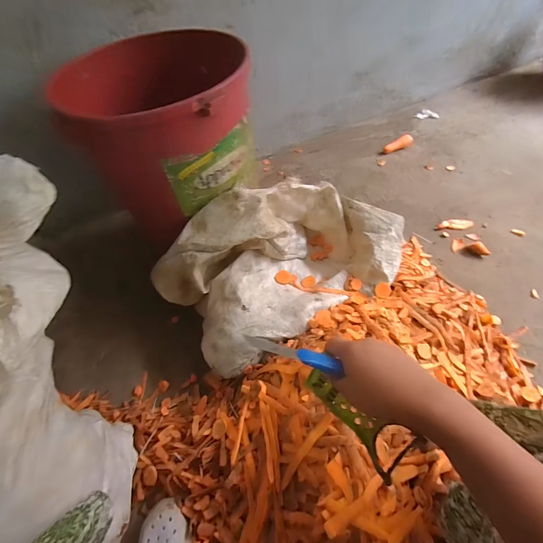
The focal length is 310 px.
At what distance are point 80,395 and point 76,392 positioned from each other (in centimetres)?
1.3

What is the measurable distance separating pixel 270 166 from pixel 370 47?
62.6cm

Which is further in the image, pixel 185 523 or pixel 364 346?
pixel 185 523

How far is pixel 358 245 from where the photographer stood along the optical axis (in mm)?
850

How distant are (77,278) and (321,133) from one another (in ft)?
3.677

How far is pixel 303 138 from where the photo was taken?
53.84 inches

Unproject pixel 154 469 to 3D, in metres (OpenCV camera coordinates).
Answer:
(-0.242, 0.410, 0.652)

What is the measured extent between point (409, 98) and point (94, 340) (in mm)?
1645

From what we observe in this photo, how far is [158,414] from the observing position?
2.417 feet

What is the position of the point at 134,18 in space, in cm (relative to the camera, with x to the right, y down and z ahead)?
(-36.9, -68.5, 85.1)

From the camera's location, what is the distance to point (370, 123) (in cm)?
147.7

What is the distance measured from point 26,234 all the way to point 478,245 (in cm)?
111.6

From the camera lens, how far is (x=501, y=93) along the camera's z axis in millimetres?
1476

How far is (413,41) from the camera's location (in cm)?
135.2

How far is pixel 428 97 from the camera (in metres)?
1.564

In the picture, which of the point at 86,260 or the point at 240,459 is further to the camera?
the point at 86,260

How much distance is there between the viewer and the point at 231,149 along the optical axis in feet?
2.374

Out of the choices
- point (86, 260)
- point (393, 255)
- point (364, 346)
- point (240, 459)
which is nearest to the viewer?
point (364, 346)

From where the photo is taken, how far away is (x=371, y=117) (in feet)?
4.821

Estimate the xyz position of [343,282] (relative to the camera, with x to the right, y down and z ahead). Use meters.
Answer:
(0.181, 0.028, 0.789)

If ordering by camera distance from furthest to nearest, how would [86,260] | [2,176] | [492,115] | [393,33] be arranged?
[492,115] → [393,33] → [86,260] → [2,176]

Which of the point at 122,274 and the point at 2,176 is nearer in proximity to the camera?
the point at 2,176

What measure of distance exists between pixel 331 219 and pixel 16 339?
0.726m
